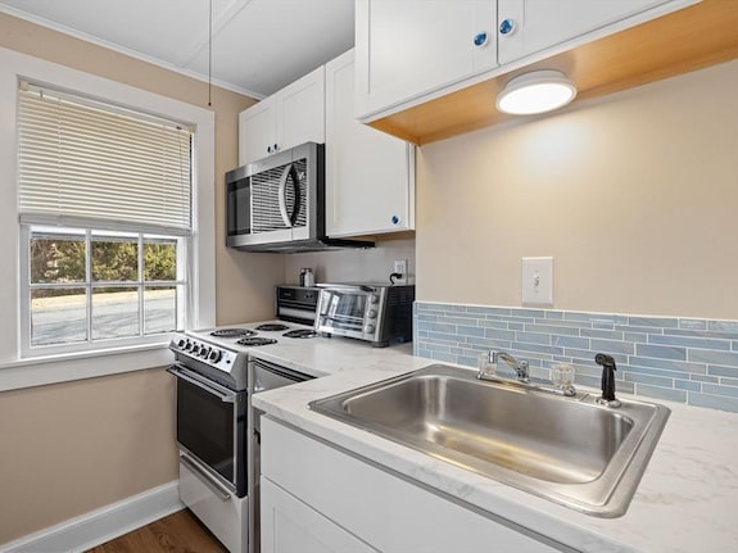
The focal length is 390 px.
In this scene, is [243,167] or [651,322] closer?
[651,322]

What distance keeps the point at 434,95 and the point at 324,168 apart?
32.9 inches

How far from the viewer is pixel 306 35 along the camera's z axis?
1912 millimetres

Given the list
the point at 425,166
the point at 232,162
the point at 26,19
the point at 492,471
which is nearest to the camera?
the point at 492,471

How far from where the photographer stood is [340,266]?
233 centimetres

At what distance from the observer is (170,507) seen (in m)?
2.14

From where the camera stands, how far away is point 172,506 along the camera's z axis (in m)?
2.14

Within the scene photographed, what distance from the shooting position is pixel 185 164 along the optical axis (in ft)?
7.53

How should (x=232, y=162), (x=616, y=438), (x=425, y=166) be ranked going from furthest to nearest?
(x=232, y=162) → (x=425, y=166) → (x=616, y=438)

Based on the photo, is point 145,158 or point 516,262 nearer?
point 516,262

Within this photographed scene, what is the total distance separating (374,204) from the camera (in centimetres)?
163

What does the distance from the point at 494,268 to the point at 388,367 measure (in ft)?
1.65

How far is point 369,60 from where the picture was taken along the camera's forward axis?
128cm

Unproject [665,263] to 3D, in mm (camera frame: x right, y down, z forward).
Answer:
(769, -34, 999)

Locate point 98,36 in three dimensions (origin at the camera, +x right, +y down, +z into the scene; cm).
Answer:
(-134, -119, 194)

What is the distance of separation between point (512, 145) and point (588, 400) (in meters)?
0.80

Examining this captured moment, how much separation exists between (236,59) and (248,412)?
1.83 meters

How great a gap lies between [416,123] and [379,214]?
1.31ft

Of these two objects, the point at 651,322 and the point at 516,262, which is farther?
the point at 516,262

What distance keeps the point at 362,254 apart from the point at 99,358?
56.5 inches

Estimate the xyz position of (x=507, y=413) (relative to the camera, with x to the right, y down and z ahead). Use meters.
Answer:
(0.40, 0.40, 1.13)

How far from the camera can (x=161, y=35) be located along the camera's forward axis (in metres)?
1.93

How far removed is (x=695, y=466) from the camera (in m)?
0.67
